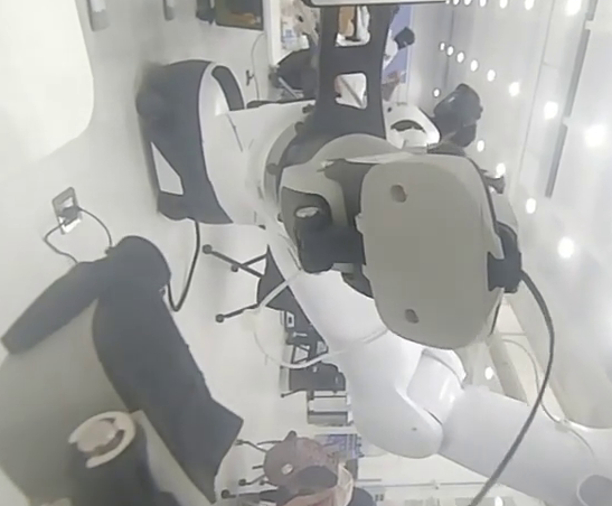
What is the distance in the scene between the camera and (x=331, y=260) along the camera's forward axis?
180mm

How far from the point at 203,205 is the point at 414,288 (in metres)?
2.40

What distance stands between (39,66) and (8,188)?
49.80 inches

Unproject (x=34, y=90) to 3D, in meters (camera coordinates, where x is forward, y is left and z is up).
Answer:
(0.455, 0.196, 0.123)

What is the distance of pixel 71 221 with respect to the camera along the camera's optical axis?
186.4cm

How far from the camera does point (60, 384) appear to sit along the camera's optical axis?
86mm

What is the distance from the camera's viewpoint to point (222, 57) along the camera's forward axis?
10.685 ft

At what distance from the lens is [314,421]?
5200mm

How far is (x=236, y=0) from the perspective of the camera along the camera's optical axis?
2.77 meters

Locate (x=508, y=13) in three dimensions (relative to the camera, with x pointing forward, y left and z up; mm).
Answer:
(6389, -2756, 3211)

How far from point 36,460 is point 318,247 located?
0.359 ft

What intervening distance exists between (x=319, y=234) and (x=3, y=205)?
1608mm

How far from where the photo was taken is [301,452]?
378.9cm

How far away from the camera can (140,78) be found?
7.608 feet

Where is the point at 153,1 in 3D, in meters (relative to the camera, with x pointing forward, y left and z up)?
(2.405, 0.590, 1.059)

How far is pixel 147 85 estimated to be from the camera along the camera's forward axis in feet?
7.68
